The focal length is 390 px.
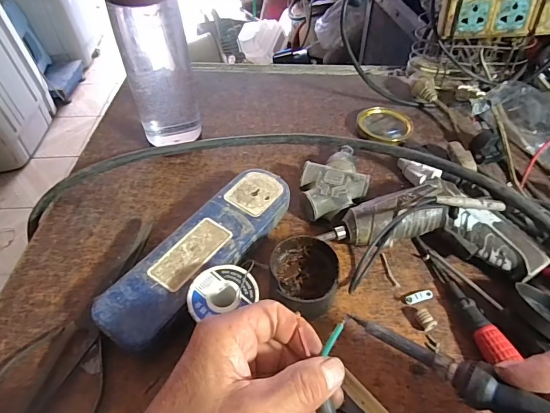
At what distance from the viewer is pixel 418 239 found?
37.5 cm

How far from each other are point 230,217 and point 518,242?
252 millimetres

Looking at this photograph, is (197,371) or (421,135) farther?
(421,135)

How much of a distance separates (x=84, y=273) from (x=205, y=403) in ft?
0.702

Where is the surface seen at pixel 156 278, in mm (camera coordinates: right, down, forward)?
(-96, 58, 315)

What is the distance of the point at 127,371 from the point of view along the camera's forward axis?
11.77 inches

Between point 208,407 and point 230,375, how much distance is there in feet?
0.066

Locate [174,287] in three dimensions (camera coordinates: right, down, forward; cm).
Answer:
(-8.0, 6.4, 31.0)

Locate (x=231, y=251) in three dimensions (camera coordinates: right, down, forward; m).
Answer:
(-0.038, 0.039, 0.334)

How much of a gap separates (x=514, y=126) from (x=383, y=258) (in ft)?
0.868

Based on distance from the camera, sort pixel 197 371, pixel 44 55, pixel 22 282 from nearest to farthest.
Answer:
pixel 197 371 → pixel 22 282 → pixel 44 55

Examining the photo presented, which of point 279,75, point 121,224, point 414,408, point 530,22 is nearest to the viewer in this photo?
point 414,408

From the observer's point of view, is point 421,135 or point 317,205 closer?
point 317,205

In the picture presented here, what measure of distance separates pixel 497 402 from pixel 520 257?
0.182m

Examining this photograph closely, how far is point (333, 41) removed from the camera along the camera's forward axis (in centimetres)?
175.9

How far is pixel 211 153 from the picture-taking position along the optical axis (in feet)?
1.499

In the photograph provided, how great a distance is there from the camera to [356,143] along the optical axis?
0.433 meters

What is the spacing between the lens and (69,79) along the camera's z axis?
6.232 feet

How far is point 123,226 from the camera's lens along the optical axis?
0.389 m

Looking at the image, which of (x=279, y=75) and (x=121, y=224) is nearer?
(x=121, y=224)

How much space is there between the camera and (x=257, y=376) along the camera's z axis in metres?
0.249

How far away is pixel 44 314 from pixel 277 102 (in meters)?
0.366

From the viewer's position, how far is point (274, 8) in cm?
219.9
